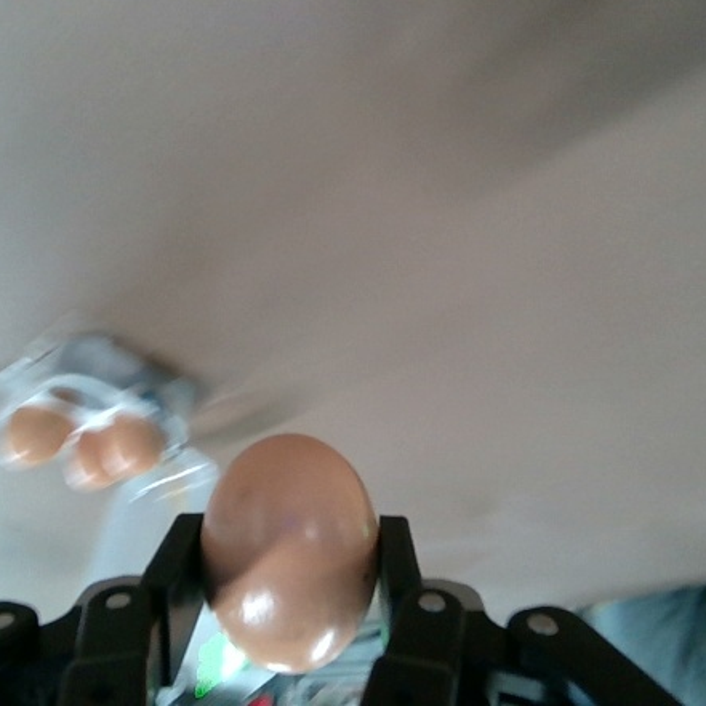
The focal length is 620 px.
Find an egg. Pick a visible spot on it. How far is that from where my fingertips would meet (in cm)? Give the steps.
Where the fingertips would meet: at (294, 549), depth ~ 16.4 cm
Egg: at (288, 551), depth ~ 13.6 cm
Ahead = object depth - fingertip depth = 13.6 - 16.4 = -2.8 cm
Right of the fingertips ~ 0.1 cm
Down from the fingertips ~ -1.0 cm
Total distance = sqrt(ahead**2 + right**2 + down**2) = sqrt((-2.8)**2 + 0.1**2 + (-1.0)**2) = 3.0 cm
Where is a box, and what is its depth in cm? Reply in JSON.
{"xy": [92, 417], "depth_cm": 41.0}
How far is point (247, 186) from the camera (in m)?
0.278
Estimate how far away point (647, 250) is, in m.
0.292
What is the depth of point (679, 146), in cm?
24.6
